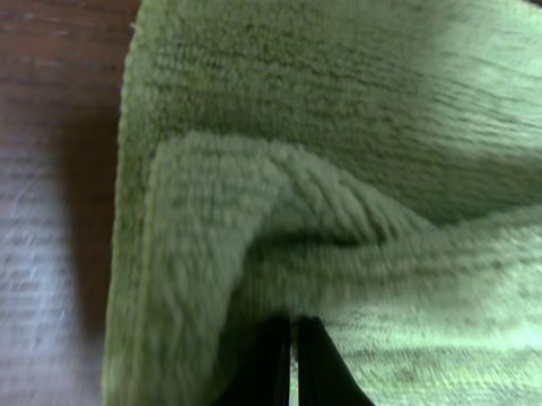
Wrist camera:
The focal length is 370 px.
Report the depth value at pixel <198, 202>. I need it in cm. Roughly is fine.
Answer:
8 cm.
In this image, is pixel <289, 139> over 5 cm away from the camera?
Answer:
Yes.
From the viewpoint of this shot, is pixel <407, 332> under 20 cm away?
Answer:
Yes.
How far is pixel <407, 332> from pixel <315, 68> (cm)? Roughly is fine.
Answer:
7 cm.
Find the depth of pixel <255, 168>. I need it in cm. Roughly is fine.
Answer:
8 cm.
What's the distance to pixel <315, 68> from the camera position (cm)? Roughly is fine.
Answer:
8 cm.
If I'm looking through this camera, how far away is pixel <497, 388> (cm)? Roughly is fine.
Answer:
12 cm.
